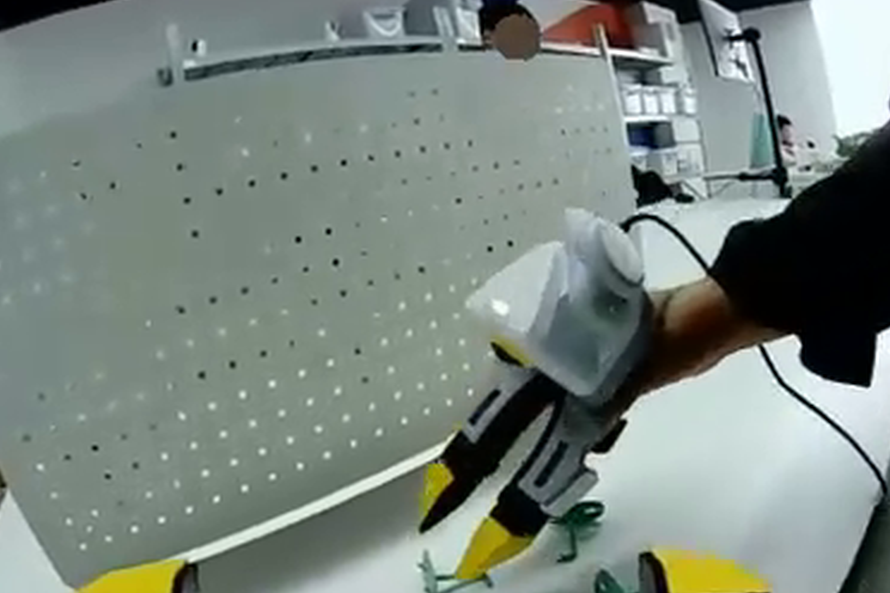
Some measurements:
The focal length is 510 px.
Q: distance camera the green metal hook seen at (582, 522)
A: Somewhere near 33.6 centimetres.
